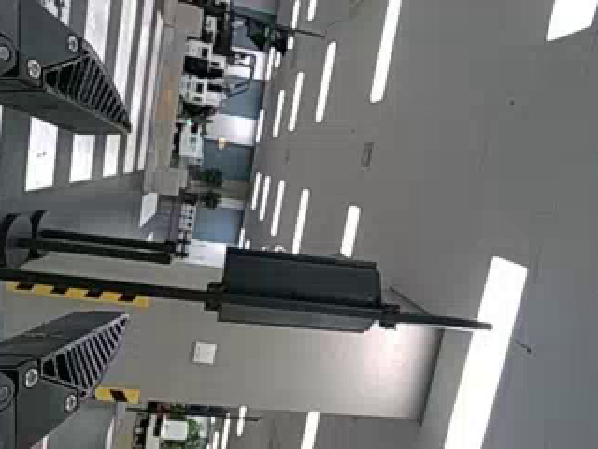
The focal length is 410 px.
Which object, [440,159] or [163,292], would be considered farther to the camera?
[440,159]

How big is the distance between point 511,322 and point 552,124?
1014mm

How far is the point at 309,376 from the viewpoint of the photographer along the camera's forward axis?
8.305 feet

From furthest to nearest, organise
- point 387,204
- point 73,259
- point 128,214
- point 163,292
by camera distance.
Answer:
point 128,214 > point 387,204 > point 73,259 > point 163,292

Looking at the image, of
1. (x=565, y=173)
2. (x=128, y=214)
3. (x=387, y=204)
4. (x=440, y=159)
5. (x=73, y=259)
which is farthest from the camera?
(x=128, y=214)

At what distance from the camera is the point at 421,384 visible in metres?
2.71

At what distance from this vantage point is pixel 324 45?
6.50 m

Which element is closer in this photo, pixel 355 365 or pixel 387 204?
pixel 355 365

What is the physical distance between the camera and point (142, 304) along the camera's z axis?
2224 mm

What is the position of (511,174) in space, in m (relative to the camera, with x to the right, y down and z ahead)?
(1.157, -0.273, 2.300)

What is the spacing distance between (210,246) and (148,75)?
4839 mm

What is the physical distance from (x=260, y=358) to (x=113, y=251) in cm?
107.6

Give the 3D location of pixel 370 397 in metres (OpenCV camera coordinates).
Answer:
(0.457, 1.116, 2.648)

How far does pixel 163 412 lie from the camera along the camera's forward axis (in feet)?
24.54

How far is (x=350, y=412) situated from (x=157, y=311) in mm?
1393

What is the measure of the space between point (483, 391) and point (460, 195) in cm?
118.3

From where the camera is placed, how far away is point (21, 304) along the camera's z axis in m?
2.08

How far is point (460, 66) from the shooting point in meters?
2.88

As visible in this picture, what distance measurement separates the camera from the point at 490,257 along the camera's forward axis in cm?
236.0

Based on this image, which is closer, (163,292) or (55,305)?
(163,292)

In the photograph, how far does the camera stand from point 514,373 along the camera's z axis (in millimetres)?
2088

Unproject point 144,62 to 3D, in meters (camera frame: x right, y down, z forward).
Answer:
(-1.864, -1.956, 4.719)

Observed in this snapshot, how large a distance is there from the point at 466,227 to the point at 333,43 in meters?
4.38
